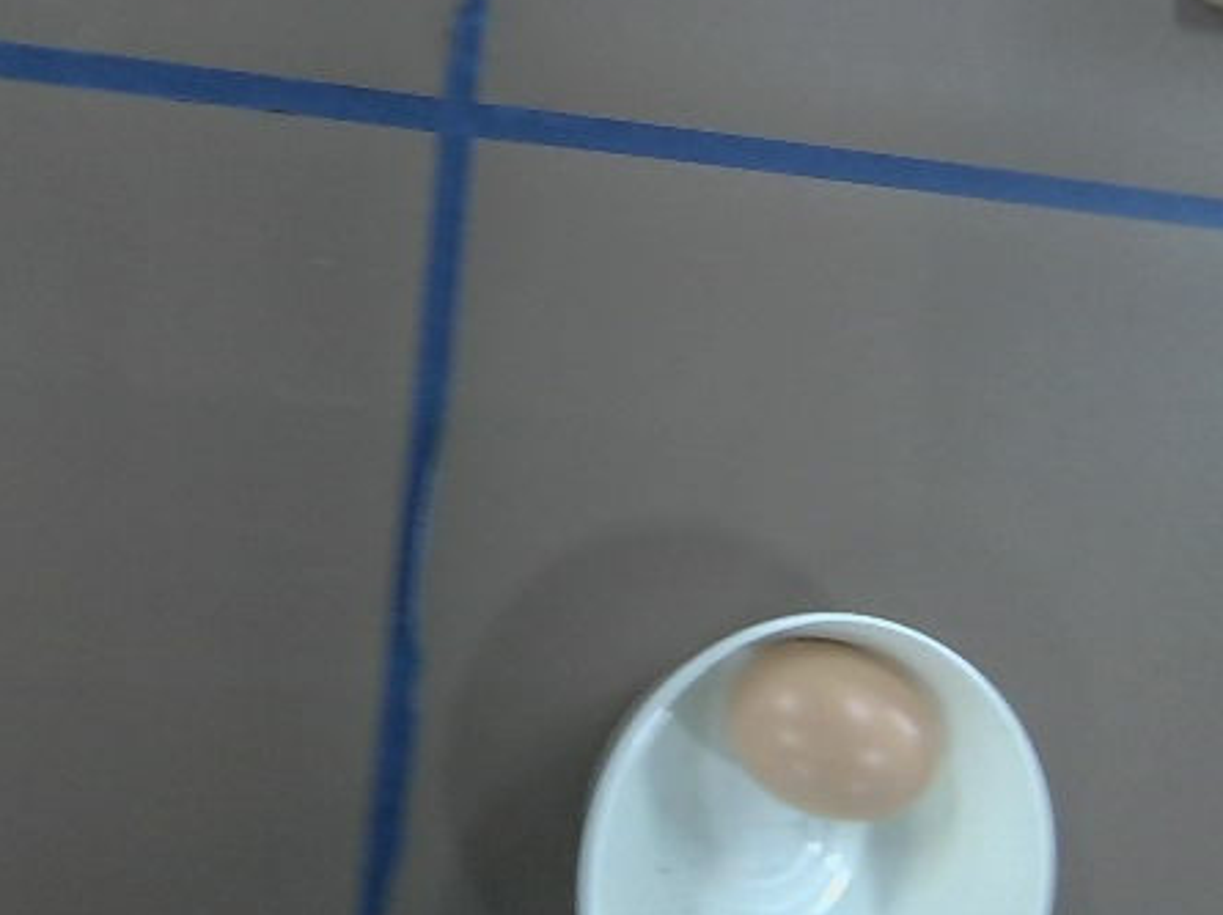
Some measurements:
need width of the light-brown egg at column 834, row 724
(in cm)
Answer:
approximately 5.4 cm
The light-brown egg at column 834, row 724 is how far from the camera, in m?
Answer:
approximately 0.321 m
